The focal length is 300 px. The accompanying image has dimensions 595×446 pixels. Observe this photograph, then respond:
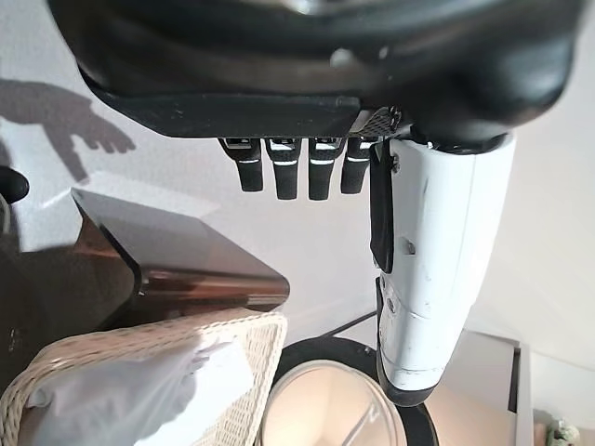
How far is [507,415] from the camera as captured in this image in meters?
0.81

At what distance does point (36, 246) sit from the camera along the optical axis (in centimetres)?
51.0

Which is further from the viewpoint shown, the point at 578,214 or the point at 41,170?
the point at 578,214

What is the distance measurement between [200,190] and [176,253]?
30.8 cm

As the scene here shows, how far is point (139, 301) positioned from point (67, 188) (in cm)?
34.1

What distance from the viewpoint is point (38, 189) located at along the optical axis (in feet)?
1.63

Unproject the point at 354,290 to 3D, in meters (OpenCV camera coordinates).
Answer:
(0.226, 0.322, 1.326)

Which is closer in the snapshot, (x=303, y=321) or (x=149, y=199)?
(x=149, y=199)

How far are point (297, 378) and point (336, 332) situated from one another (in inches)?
28.63

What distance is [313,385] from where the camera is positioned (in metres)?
0.56

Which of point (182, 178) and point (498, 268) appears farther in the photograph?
point (498, 268)

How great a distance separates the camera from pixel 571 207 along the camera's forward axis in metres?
1.23

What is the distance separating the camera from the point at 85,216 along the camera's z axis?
1.727 feet

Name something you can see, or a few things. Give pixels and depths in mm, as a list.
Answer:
- white garment (139, 389): 292 mm

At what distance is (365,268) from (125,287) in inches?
44.91

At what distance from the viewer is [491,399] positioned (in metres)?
0.89

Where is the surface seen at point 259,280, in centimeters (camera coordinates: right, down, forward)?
(-6.6, 9.5, 45.6)

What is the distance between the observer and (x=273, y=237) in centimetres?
90.5
